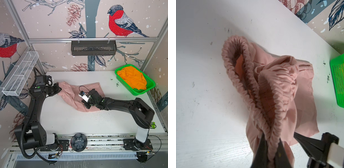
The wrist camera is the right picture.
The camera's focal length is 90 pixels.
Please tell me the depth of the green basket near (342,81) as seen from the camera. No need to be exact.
about 0.51 metres
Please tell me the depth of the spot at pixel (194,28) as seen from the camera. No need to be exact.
about 0.24 metres
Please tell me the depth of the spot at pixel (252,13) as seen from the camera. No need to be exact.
about 0.32 metres
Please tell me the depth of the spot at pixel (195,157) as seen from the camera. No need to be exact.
about 0.24 metres
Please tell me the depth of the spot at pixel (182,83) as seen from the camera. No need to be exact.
about 0.23 metres
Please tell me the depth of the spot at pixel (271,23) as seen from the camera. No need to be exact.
about 0.36 metres
